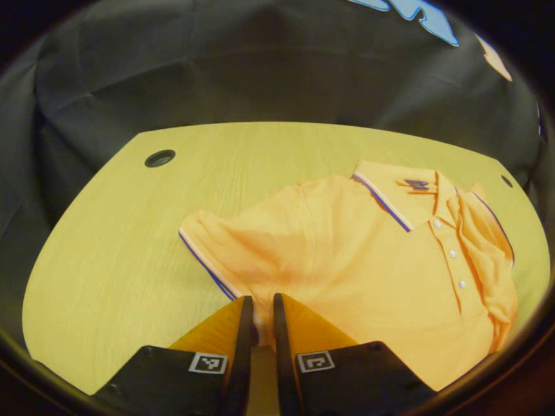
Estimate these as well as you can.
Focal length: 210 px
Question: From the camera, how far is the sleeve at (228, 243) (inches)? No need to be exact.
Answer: Its depth is about 7 inches.

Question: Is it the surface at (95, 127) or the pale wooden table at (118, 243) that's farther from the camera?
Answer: Probably the surface at (95, 127).

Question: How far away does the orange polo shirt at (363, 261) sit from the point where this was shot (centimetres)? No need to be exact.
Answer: 17 centimetres from the camera.

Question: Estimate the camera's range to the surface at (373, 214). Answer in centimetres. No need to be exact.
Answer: I'd estimate 21 centimetres.

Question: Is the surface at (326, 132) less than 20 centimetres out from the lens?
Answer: No

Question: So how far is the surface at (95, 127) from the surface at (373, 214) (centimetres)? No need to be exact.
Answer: Looks like 65 centimetres.

